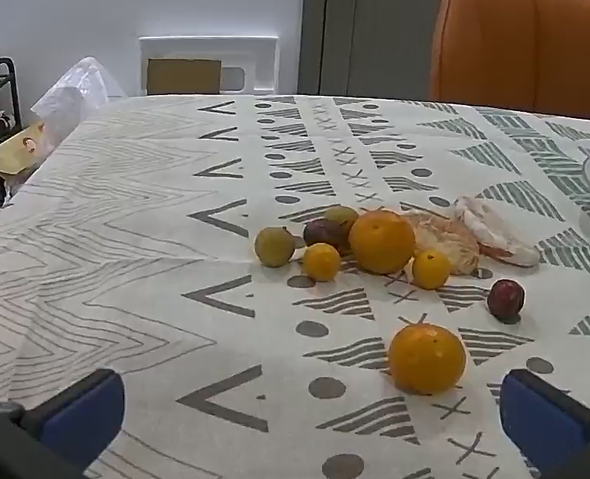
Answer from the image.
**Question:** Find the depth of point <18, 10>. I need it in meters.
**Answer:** Roughly 1.670 m from the viewpoint.

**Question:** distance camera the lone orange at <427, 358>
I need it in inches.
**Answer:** Somewhere near 10.5 in.

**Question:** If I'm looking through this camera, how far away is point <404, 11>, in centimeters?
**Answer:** Close to 175.1 cm.

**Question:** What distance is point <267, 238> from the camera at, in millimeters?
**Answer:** Around 368 mm.

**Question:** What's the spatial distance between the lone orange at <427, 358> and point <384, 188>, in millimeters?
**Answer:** I get 221 mm.

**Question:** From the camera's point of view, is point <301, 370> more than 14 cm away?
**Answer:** Yes

